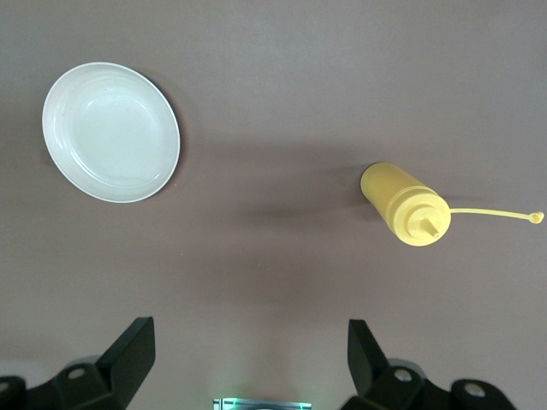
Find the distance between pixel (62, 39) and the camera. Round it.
Approximately 18 inches.
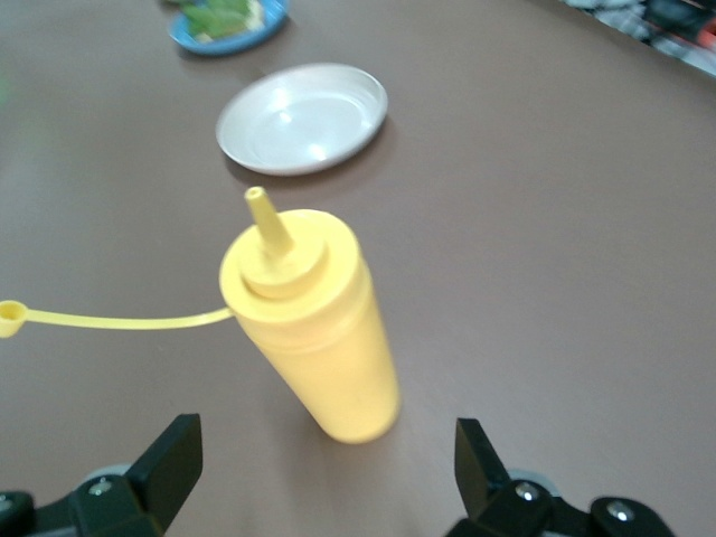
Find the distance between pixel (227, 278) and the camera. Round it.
Approximately 7 inches.
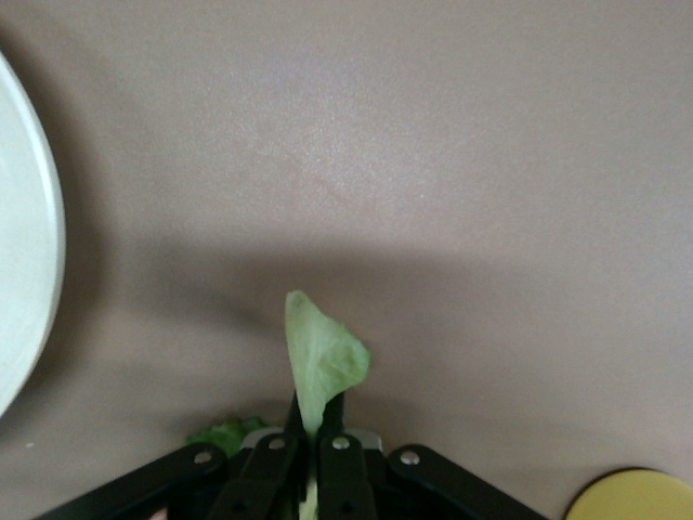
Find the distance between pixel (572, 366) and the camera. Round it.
Approximately 7 inches.
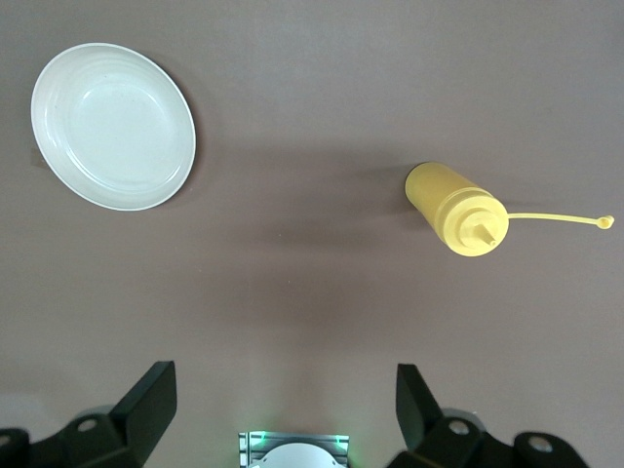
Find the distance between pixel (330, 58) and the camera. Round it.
Approximately 18 inches.
